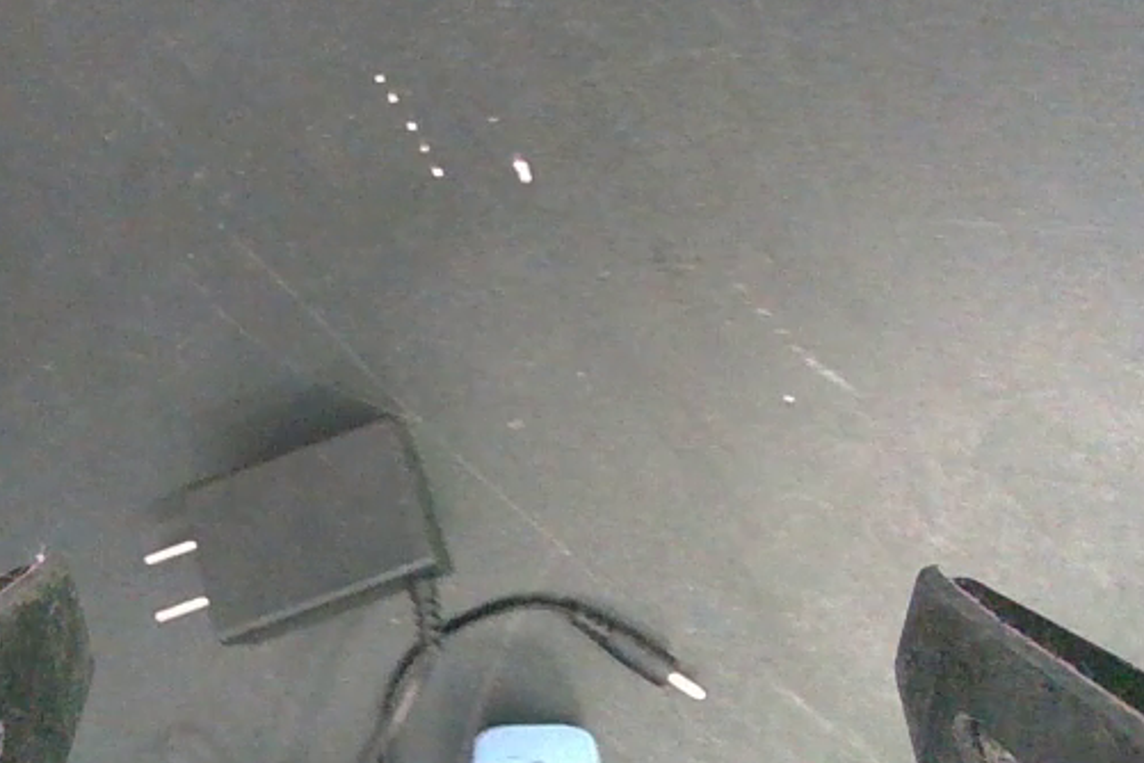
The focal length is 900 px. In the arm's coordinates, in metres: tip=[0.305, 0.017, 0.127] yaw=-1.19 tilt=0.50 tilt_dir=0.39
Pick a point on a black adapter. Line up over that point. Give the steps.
Black adapter: pixel (320, 531)
Going straight down, the gripper lands at: (500, 478)
Gap right in the image ~ -0.038 m
Gap up in the image ~ -0.008 m
Image right, in the arm's axes = (cos(yaw), sin(yaw)) = (cos(-1.19), sin(-1.19)) = (0.372, -0.928)
Image up, in the arm's axes = (-sin(yaw), cos(yaw)) = (0.928, 0.372)
Move = gap right * image right + gap up * image up = -0.038 * (0.372, -0.928) + (-0.008) * (0.928, 0.372) = (-0.022, 0.032) m
Goal = tip + move = (0.305, 0.017) + (-0.022, 0.032) = (0.283, 0.049) m
Distance to move = sqrt((-0.022)**2 + 0.032**2) = 0.039 m
Already lined up (within 0.02 m)? 0.039 >= 0.02, so no
